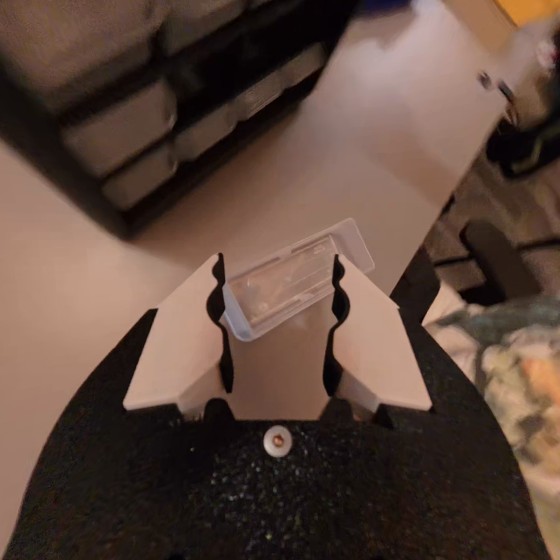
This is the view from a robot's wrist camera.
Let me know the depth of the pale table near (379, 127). 312 mm
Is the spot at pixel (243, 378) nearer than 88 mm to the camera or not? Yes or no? no
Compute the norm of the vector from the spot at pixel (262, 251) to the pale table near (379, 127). 241 mm
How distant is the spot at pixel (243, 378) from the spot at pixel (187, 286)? 144 mm
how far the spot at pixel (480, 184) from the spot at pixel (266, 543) 2195 mm
